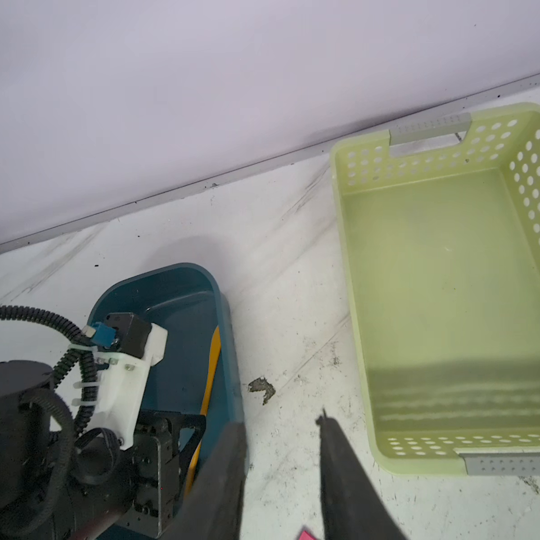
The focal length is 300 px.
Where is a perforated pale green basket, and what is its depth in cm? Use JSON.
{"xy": [515, 372], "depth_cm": 29.7}
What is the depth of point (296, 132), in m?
0.434
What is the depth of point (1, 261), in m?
0.505
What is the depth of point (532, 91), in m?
0.390
